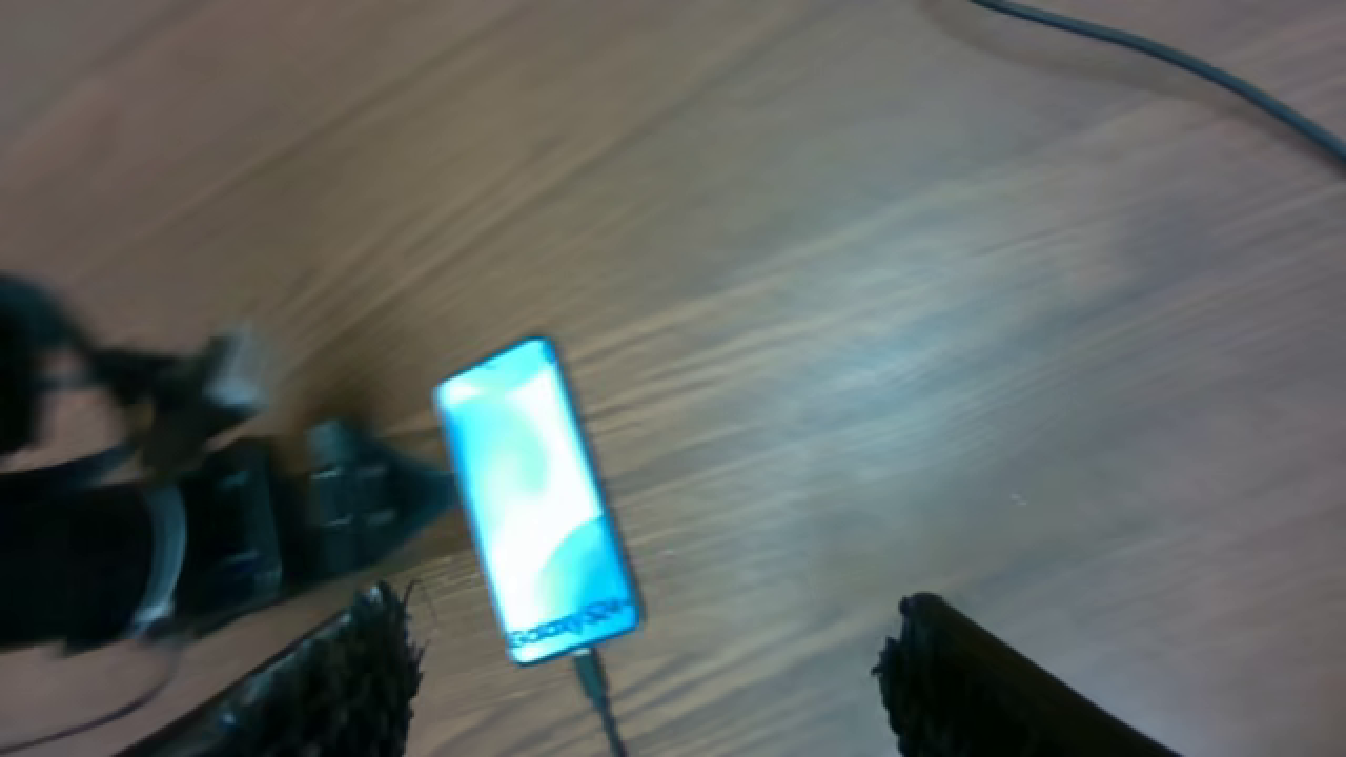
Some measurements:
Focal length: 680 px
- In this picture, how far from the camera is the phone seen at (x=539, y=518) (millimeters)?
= 354
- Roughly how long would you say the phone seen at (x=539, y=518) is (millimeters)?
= 159
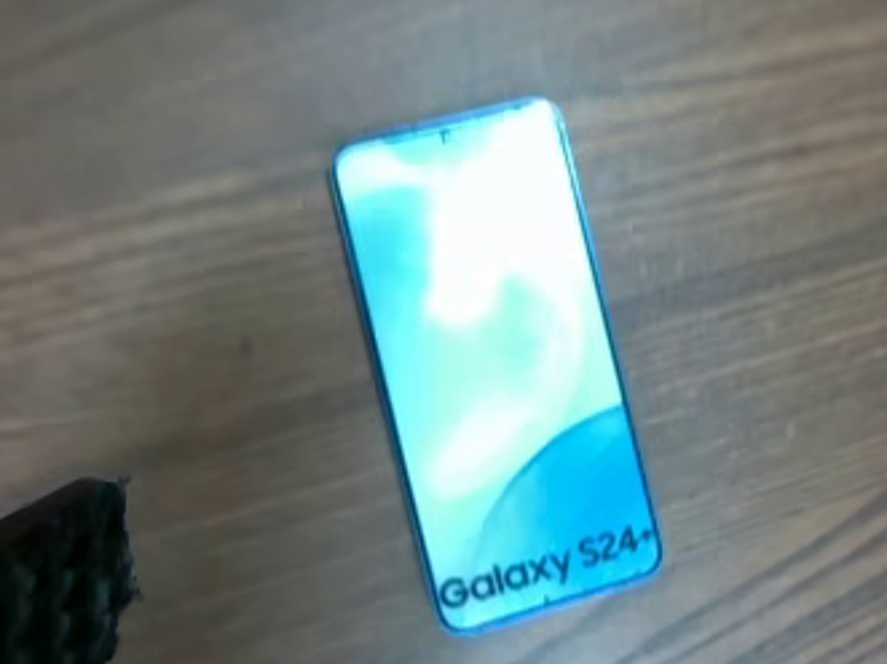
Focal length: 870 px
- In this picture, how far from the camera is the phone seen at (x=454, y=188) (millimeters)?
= 278
